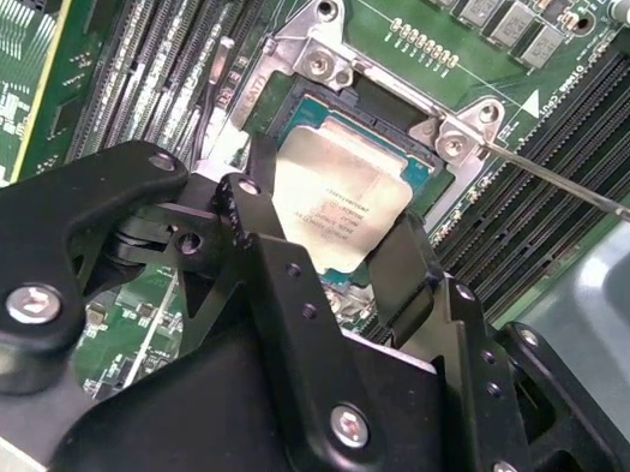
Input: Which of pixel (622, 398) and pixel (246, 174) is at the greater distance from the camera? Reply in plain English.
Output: Probably pixel (622, 398).
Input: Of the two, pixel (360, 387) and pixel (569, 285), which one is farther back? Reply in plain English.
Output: Looks like pixel (569, 285).
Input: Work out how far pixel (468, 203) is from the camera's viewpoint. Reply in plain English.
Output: 15.8 centimeters from the camera.
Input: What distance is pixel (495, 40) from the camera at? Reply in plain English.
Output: Around 12.8 centimeters.
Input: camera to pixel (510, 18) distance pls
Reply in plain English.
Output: Its depth is about 12.3 centimeters.
